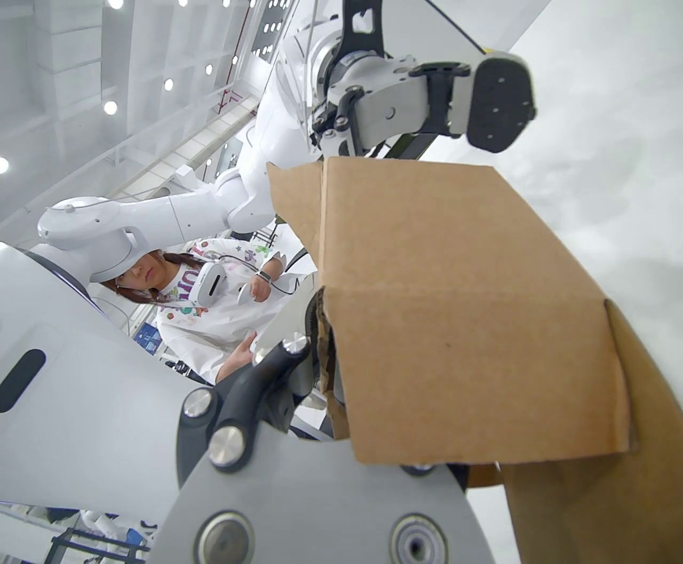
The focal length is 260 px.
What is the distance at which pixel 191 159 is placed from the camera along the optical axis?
5511mm

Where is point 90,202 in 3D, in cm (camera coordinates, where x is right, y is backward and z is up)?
(-40.2, -39.5, 11.1)

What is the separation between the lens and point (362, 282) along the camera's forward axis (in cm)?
6.8

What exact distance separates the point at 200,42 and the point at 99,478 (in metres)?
6.838

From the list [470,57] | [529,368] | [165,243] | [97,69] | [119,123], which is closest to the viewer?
[529,368]

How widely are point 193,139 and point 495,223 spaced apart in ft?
23.853

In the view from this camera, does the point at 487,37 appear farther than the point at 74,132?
No

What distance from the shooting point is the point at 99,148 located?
4.196 metres

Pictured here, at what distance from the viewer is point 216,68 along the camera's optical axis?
17.825 feet

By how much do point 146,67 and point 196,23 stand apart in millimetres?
1275

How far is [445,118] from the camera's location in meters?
0.182

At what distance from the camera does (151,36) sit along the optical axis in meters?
3.753

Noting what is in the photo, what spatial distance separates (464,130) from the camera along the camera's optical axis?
176mm

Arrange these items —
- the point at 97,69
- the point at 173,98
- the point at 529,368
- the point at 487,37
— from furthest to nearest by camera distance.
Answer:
the point at 173,98, the point at 97,69, the point at 487,37, the point at 529,368

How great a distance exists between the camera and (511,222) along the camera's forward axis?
3.43 inches

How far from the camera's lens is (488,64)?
142mm

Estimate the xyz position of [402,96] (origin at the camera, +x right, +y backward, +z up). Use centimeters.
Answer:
(4.7, -17.7, 12.4)

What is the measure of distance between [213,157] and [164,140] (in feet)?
3.465

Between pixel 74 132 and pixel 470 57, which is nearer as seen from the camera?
pixel 470 57

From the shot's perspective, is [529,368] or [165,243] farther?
[165,243]

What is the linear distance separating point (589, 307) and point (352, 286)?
0.207 ft

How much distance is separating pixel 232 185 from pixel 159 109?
244.54 inches

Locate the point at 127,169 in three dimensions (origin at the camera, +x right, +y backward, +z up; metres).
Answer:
(-4.058, -4.743, 1.956)
